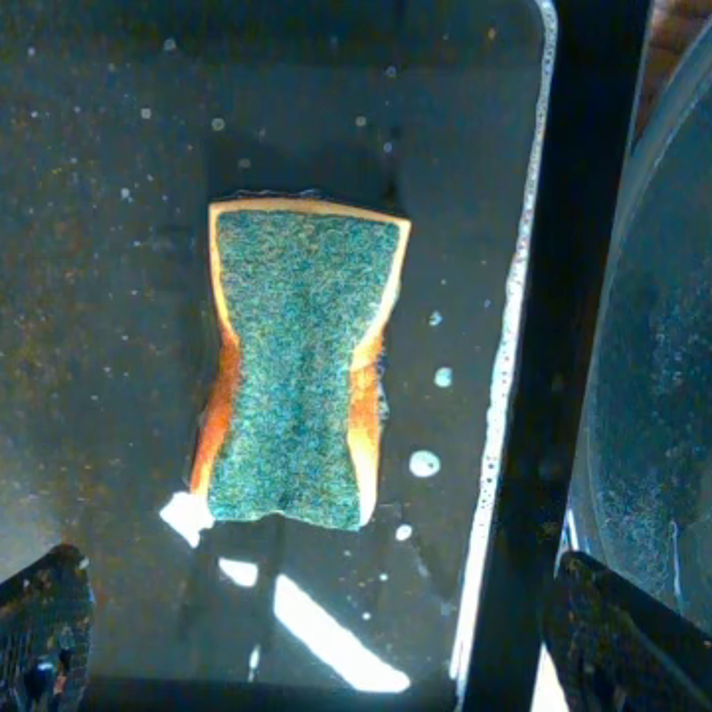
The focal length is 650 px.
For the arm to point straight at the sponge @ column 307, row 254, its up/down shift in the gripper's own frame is 2.3 centimetres up.
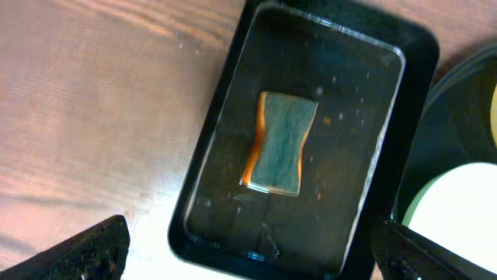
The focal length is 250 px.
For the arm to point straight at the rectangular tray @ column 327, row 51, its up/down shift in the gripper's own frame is 4.0 centimetres up.
